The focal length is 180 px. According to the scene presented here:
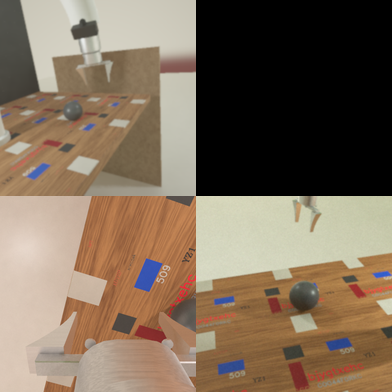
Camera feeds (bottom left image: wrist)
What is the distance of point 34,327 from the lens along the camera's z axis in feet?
3.890

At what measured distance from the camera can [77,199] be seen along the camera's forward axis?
2.756ft

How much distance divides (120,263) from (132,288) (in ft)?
0.143

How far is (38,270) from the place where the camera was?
100.9cm

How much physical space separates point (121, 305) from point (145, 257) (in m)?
0.083

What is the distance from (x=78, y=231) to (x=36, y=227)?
0.678ft

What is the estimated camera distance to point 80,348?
33.7cm

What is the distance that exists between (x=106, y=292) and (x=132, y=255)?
6.8 cm

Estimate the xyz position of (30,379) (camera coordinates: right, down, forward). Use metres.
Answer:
(-0.512, 0.653, 1.409)

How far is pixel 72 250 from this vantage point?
946 millimetres

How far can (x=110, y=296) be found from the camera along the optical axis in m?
0.286

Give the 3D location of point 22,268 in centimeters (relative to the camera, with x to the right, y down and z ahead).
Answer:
(-41.2, -14.2, 101.0)

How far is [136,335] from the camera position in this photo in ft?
1.032

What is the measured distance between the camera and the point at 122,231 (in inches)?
9.53

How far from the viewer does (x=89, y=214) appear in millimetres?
236

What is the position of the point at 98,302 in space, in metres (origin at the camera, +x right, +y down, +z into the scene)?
(0.000, 0.013, 0.292)
